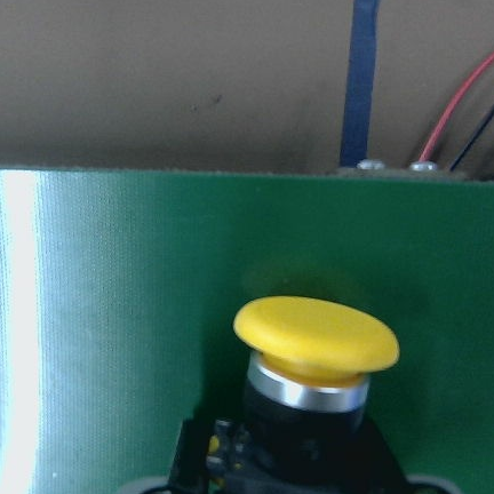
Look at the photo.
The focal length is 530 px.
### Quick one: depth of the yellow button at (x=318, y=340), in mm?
122 mm

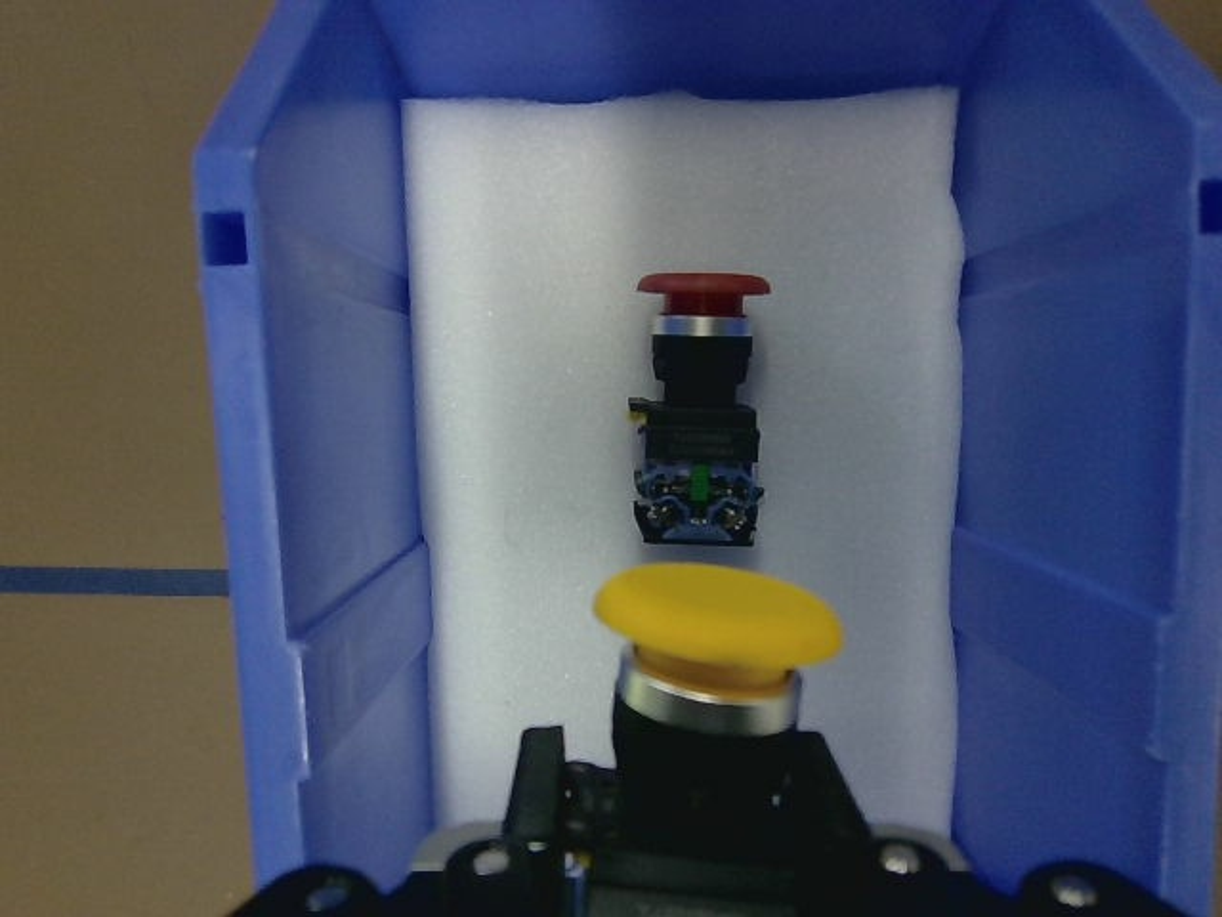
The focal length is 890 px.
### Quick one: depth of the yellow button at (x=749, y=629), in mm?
145 mm

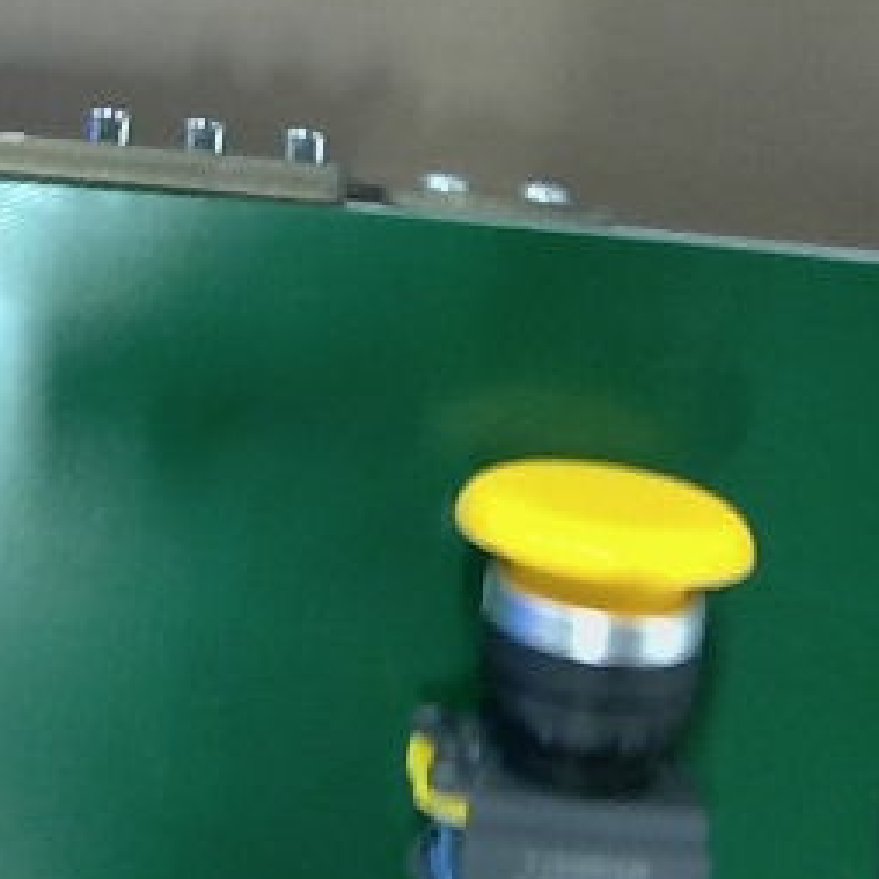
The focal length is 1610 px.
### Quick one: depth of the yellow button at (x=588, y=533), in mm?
228 mm

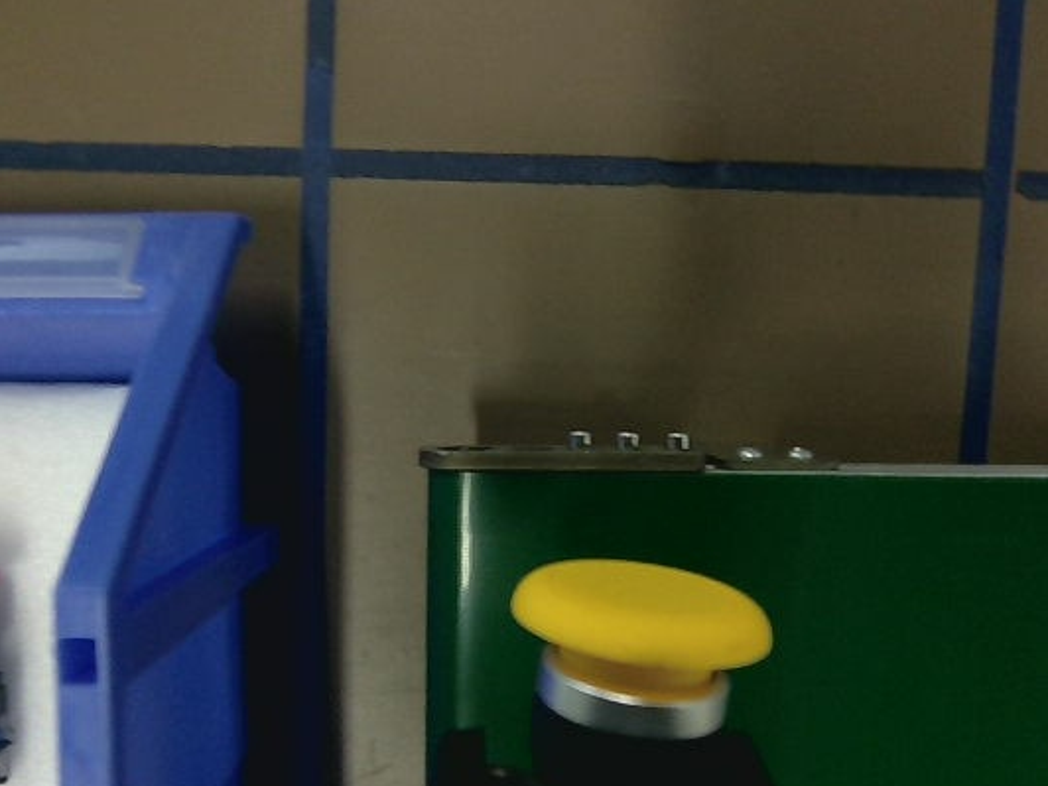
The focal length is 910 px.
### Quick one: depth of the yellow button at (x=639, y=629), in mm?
144 mm

